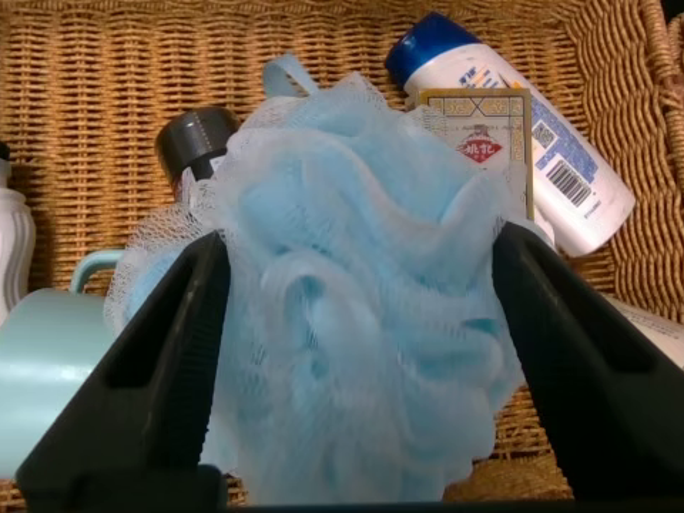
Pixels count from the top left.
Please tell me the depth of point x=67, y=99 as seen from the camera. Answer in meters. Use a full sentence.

The camera sees point x=67, y=99 at a depth of 0.258 m.

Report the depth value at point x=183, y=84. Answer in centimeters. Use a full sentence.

The distance between the lens and point x=183, y=84 is 27.3 cm.

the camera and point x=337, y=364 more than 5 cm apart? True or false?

true

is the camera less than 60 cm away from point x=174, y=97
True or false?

true

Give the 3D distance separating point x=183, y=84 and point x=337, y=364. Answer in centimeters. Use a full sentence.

The Euclidean distance from point x=183, y=84 to point x=337, y=364 measures 22.6 cm.

